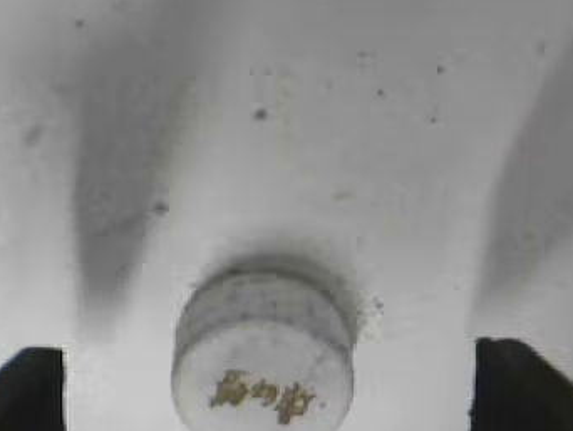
Pointing the fingers straight at the cap @ (262, 366) calls for a shift of 0.1 inches left and 0.2 inches up.
